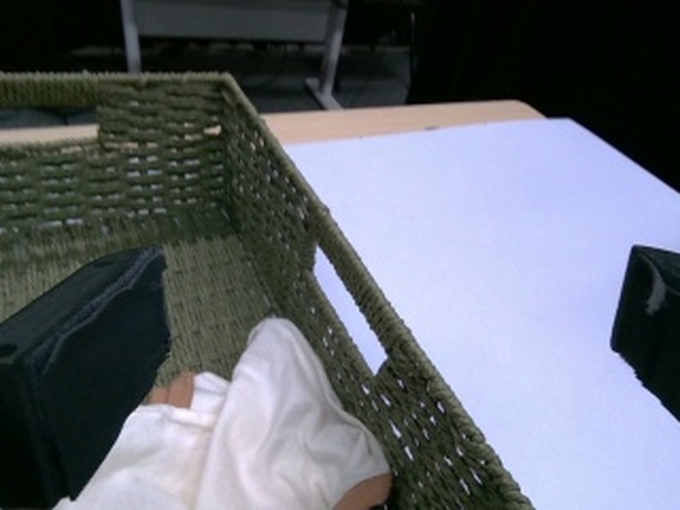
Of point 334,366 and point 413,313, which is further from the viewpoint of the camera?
point 413,313

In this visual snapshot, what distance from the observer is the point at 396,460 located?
21.7 cm

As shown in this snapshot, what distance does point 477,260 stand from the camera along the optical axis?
41.7 centimetres

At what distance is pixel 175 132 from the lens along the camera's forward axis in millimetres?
335

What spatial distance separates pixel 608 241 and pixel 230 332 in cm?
40.7

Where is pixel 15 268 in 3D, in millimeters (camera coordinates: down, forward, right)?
(9, 313, -214)

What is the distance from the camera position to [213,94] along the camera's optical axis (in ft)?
1.07

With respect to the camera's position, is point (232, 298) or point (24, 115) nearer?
point (232, 298)

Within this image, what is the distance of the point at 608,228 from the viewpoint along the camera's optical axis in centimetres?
50.2

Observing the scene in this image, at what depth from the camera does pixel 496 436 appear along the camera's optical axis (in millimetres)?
291

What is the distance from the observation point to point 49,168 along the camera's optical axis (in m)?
0.32

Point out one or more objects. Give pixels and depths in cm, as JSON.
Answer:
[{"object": "cloth", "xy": [260, 436], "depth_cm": 23.5}]

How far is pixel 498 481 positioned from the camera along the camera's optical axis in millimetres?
153

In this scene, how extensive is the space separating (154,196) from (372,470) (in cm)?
25.9

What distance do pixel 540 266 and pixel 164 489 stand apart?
0.36 m

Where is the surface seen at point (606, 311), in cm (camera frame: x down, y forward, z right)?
(5.0, 40.0, 23.8)

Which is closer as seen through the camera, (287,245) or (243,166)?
(287,245)

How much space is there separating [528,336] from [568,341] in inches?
1.41
